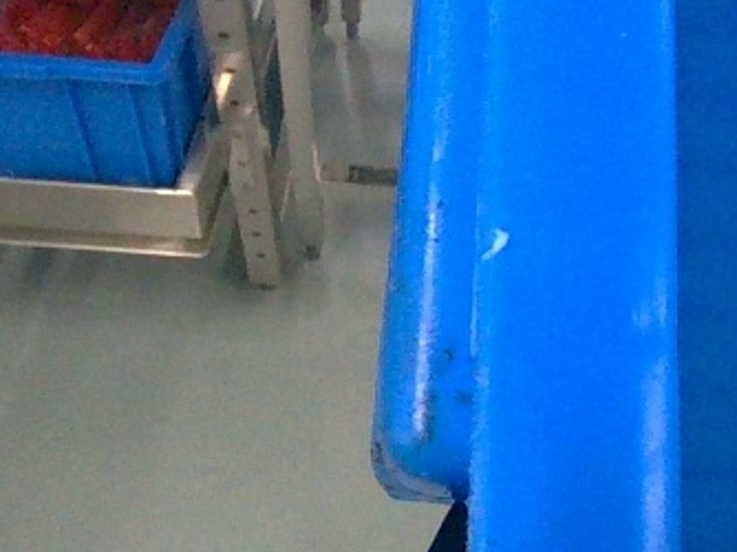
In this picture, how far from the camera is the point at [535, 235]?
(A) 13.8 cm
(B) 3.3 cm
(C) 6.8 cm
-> (C)
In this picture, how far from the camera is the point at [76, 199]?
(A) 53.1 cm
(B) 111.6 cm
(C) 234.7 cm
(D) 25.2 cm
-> (B)
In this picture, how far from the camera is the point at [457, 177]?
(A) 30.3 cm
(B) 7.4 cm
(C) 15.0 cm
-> (B)
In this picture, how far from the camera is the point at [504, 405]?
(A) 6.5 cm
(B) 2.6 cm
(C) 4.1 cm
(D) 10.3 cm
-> (A)
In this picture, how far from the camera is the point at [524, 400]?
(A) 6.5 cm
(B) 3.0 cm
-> (A)
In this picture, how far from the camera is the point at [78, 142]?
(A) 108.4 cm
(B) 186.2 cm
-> (A)
